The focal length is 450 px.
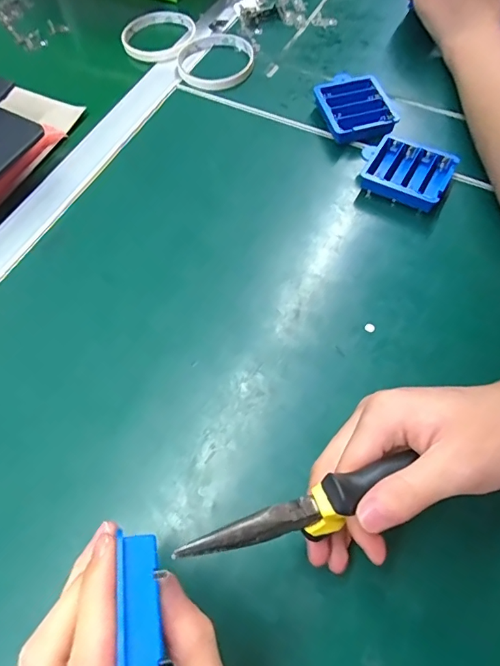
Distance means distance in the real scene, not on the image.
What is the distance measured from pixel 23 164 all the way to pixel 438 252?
382 millimetres

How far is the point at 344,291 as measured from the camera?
36.1 cm

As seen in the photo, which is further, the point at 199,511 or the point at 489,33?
the point at 489,33

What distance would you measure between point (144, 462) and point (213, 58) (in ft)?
1.470

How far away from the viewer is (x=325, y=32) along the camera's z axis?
0.511 m

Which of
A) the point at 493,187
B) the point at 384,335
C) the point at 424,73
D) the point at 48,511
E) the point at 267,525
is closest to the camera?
the point at 267,525

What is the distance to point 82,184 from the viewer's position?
1.328 ft

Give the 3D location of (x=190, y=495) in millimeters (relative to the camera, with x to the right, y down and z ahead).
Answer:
(-39, 106, 294)

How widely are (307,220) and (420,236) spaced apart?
0.097 m

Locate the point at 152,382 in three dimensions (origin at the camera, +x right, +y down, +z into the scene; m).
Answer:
(-0.072, 0.037, 0.335)

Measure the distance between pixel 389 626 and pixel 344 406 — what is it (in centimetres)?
13.1

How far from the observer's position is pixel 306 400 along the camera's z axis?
32.0 cm

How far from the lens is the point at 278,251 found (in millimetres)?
387

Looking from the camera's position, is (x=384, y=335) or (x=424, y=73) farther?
(x=424, y=73)

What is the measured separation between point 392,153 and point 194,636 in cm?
40.6

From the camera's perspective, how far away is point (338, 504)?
21.2 centimetres

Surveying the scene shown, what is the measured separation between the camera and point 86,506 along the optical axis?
11.65 inches

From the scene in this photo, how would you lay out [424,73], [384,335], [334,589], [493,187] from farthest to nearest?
1. [424,73]
2. [493,187]
3. [384,335]
4. [334,589]

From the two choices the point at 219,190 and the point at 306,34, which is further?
the point at 306,34

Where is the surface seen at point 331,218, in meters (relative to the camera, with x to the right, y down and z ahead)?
(0.071, -0.100, 0.395)

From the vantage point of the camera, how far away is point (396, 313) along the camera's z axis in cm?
35.0

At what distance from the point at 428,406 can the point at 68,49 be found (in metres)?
0.690

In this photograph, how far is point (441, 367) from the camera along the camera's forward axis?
33.4cm
